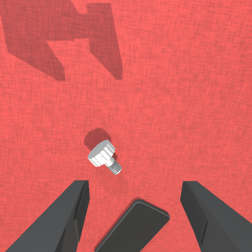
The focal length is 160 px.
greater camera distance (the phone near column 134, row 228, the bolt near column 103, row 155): the phone
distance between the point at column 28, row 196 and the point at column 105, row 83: 23.0 cm
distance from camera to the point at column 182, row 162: 26.7 cm
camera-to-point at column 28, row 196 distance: 27.0 cm
